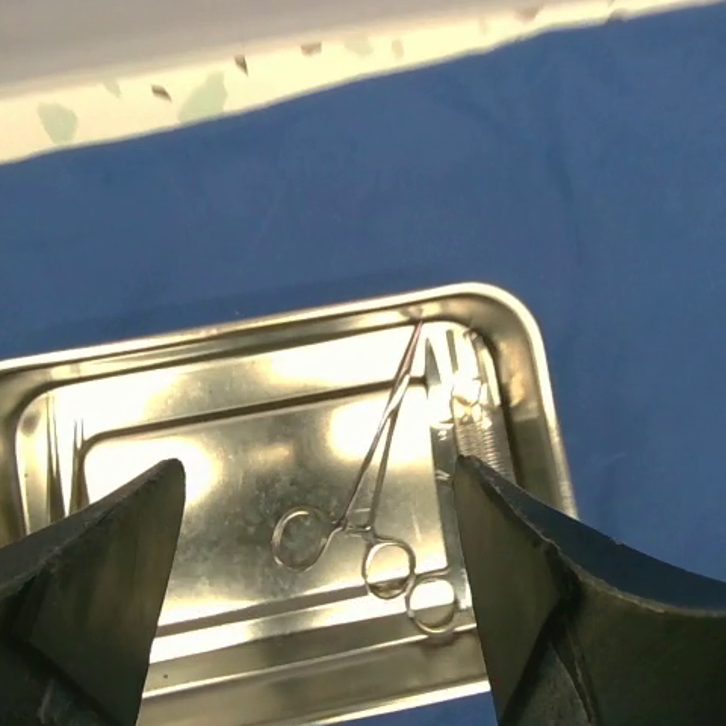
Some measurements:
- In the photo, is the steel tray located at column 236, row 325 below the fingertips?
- No.
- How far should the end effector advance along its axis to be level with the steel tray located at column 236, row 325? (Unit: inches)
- Still 4.0 in.
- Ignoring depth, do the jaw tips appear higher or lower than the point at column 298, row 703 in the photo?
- In the photo, the jaw tips appear higher than the point at column 298, row 703.
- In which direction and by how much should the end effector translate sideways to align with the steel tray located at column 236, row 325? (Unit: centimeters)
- Just about 4.1 cm left.
